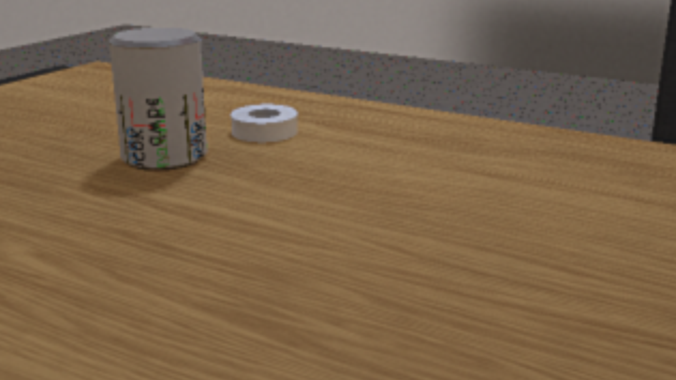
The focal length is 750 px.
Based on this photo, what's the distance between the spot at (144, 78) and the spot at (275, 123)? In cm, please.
14.2
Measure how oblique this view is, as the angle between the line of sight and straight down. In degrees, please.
68
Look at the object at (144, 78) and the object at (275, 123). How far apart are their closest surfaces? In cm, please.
4.2
